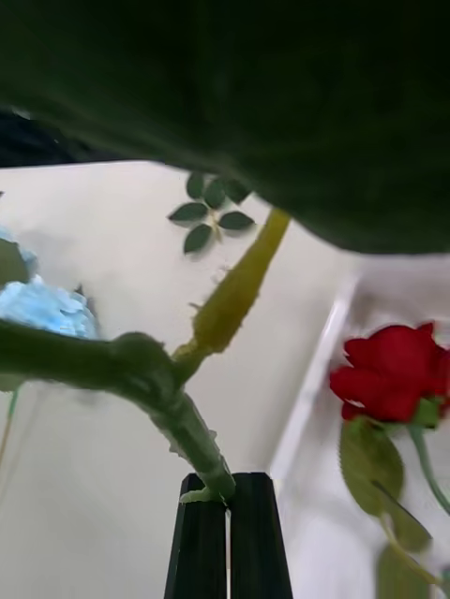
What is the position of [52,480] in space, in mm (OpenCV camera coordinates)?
(-177, 190, 386)

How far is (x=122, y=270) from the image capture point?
1.566ft

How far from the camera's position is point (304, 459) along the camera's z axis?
0.919 feet

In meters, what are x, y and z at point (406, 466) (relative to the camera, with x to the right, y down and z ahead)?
(0.134, 0.120, 0.263)

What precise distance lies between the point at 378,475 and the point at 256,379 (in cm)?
12.4

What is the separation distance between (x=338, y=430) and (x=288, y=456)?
52mm

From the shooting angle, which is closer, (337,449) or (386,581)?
(386,581)

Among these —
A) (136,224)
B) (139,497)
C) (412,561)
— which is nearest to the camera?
(412,561)

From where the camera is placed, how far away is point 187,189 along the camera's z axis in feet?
1.600

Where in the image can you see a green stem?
(188, 425)

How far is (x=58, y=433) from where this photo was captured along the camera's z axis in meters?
0.409

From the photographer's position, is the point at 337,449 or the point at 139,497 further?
the point at 139,497

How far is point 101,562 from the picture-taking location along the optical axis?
328 mm

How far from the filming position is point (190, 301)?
1.345ft

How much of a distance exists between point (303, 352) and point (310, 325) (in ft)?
0.088

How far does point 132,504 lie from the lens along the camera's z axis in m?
0.339

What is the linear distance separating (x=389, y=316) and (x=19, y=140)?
5.383ft

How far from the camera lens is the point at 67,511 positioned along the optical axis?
0.363 m
